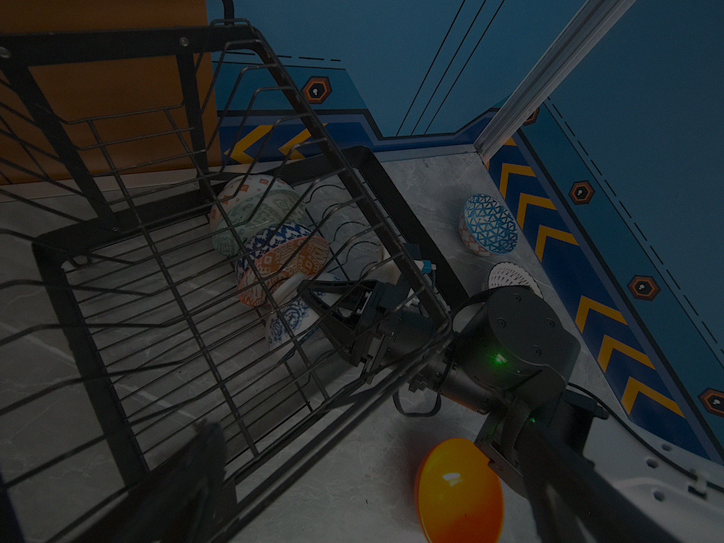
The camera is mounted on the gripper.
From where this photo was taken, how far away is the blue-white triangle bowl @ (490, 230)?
57.8 centimetres

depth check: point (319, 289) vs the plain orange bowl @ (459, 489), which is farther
the plain orange bowl @ (459, 489)

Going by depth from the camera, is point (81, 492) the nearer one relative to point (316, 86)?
yes

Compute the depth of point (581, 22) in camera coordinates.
49.9 centimetres

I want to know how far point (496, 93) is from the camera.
60.5 centimetres

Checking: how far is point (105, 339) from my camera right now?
34.4 centimetres

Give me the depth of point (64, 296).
31.6 centimetres

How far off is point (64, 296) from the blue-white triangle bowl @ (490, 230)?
61.4 centimetres

